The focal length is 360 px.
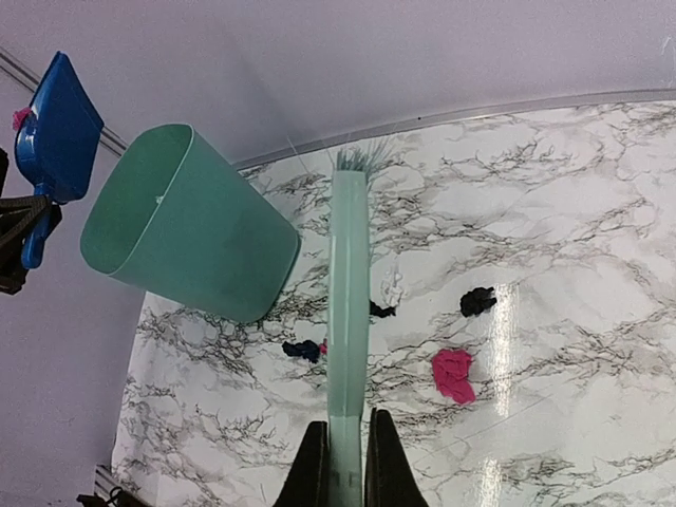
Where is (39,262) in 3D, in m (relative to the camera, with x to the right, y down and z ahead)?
(-0.252, 0.010, 0.248)

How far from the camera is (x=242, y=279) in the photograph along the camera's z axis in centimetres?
48.1

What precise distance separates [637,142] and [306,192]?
54.6 cm

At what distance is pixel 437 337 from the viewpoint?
0.421 metres

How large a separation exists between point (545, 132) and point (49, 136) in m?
0.605

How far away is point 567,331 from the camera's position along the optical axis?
1.137 ft

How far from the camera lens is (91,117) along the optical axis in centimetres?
30.0

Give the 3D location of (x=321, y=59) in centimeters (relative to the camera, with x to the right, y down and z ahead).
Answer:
(-1.2, -29.4, 51.0)

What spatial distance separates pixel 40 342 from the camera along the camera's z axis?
1.855 feet

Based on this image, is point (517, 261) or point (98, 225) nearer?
point (517, 261)

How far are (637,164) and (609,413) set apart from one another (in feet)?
1.075

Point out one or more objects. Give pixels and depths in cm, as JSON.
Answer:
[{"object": "table", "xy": [407, 254], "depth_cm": 48.9}]

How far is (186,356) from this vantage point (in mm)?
609

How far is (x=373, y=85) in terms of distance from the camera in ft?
1.778

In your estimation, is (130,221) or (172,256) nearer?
(172,256)

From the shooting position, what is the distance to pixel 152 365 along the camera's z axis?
25.45 inches

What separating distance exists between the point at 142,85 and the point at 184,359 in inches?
20.61

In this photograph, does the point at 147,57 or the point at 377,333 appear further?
the point at 147,57
